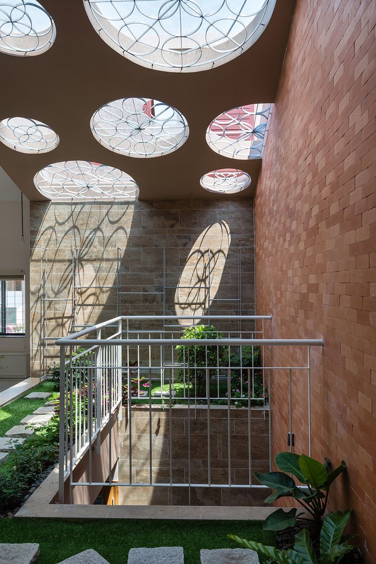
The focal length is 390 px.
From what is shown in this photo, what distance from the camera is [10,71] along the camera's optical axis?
4.17 meters

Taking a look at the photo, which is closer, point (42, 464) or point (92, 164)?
point (42, 464)

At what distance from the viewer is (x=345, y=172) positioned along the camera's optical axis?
213 centimetres

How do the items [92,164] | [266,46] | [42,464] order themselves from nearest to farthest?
[42,464], [266,46], [92,164]

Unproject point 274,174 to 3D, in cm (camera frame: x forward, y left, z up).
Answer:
(461, -102, 126)

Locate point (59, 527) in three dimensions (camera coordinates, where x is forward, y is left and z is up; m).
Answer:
(2.28, 0.75, -1.44)

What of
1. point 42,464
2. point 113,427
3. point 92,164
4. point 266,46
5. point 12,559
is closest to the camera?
point 12,559

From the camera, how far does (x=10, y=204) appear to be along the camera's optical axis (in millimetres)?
8047

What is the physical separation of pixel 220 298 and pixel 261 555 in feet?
16.3

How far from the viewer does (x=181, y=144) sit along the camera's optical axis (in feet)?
18.0

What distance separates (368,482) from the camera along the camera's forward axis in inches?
69.9

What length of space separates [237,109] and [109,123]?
171 centimetres

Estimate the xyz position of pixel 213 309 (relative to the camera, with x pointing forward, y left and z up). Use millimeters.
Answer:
(6820, -442, -477)

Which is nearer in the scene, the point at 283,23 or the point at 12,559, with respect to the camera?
the point at 12,559

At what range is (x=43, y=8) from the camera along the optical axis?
3.67 m

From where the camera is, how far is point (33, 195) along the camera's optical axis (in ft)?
22.6

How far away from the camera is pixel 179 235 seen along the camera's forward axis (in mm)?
6898

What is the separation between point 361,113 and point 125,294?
550cm

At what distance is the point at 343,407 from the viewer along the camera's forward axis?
6.99 feet

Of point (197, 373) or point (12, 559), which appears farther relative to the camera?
point (197, 373)

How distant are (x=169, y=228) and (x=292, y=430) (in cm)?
430

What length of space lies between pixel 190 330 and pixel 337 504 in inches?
144

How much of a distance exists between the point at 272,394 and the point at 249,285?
2417mm
